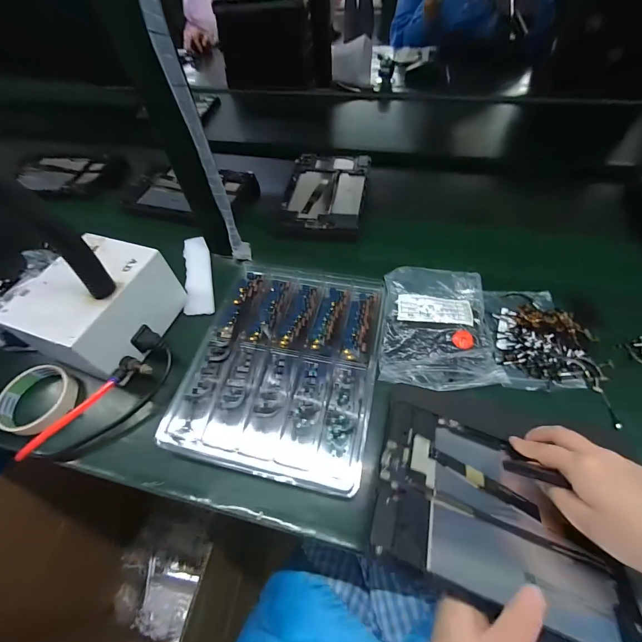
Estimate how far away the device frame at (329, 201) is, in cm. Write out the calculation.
Endpoints: (283, 196), (364, 196)
Actual size ≈ 15.5 cm
Size in pixels = 364 - 283 = 81 px
Focal length ≈ 320 px
Depth = focal length × actual size / size in pixels = 320 × 15.5 / 81 = 61.2 cm
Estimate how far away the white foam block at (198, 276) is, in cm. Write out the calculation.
Endpoints: (198, 237), (199, 315)
Actual size ≈ 12.5 cm
Size in pixels = √((199 - 198)² + (315 - 237)²) = 78 px
Depth = focal length × actual size / size in pixels = 320 × 12.5 / 78 = 51.3 cm
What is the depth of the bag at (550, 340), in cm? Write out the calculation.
Endpoints: (489, 337), (592, 338)
Actual size ≈ 13.3 cm
Size in pixels = √((592 - 489)² + (338 - 337)²) = 103 px
Depth = focal length × actual size / size in pixels = 320 × 13.3 / 103 = 41.3 cm
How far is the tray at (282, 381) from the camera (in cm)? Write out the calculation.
Endpoints: (301, 270), (251, 475)
Actual size ≈ 26.2 cm
Size in pixels = √((301 - 251)² + (475 - 270)²) = 211 px
Depth = focal length × actual size / size in pixels = 320 × 26.2 / 211 = 39.7 cm
